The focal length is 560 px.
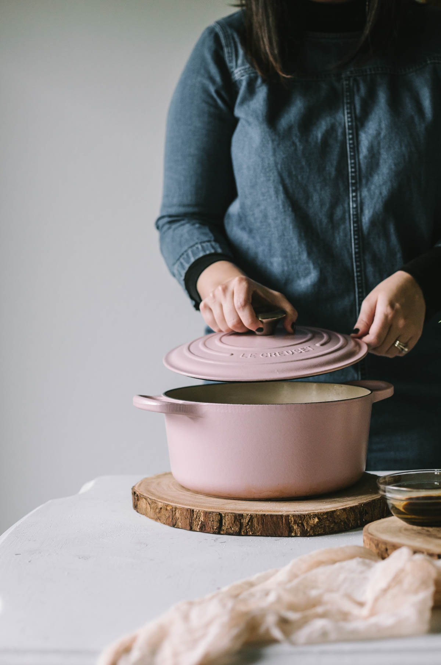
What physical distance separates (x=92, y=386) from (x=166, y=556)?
100cm

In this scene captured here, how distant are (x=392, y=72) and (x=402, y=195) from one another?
0.25 metres

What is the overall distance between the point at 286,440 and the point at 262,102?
2.26 feet

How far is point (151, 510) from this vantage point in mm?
717

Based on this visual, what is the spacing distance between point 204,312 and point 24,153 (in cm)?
93

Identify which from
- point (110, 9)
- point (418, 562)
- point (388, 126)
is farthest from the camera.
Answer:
point (110, 9)

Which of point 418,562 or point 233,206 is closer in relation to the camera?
point 418,562

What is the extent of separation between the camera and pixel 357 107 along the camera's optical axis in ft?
3.50

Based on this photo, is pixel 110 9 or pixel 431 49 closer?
pixel 431 49

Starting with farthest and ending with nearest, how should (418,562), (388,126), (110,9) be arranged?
(110,9)
(388,126)
(418,562)

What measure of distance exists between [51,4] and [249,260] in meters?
0.96

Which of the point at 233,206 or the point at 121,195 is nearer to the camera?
the point at 233,206

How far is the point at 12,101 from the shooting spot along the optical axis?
59.6 inches

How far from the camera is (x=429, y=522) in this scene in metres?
0.57

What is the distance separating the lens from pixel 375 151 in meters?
1.05

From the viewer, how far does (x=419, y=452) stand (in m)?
1.05

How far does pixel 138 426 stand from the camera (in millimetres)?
1557

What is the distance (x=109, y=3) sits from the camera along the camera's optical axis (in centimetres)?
149

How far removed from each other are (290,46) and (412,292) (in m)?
0.56

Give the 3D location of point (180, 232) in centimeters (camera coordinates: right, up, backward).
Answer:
(-8, 19, -108)

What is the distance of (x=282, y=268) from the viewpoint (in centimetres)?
108

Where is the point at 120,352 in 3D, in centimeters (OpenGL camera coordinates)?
(-28, -6, -154)

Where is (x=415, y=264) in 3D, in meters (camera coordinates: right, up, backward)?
(0.34, 0.12, -0.97)
